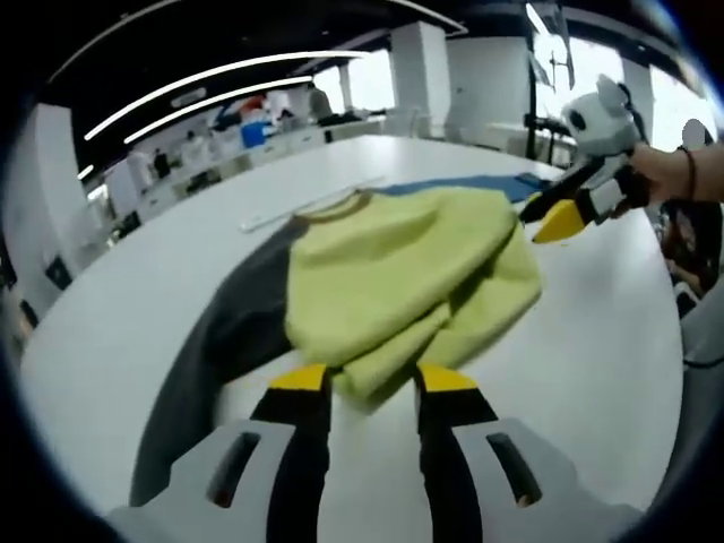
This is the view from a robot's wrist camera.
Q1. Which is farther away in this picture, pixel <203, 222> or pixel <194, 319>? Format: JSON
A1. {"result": "pixel <203, 222>"}

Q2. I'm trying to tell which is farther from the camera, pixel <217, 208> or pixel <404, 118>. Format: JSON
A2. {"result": "pixel <404, 118>"}

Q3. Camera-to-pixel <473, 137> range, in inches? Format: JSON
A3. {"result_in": 148.7}

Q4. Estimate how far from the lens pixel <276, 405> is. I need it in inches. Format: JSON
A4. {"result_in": 2.8}

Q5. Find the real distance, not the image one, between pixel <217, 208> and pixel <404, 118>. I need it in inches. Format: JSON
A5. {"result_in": 95.6}

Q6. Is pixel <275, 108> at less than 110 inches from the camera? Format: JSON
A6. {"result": false}

